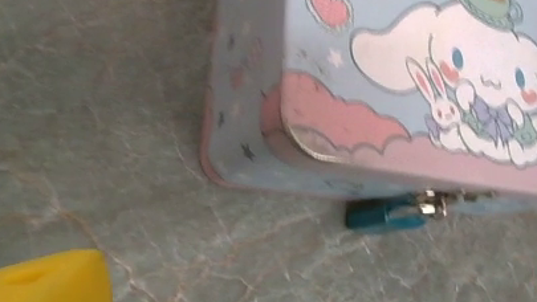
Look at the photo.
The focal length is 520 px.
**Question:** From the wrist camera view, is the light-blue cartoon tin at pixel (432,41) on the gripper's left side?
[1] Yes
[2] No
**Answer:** [2]

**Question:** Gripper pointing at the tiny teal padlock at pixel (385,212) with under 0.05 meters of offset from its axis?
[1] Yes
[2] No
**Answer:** [2]

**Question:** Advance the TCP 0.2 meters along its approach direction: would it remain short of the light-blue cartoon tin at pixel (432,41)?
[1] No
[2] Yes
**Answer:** [1]

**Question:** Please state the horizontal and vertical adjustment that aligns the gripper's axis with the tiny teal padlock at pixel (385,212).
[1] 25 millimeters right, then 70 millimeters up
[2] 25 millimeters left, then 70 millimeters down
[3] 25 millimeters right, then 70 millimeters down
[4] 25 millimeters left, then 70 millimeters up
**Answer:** [3]

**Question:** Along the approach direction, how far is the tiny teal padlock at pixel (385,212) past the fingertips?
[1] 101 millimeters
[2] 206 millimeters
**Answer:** [1]

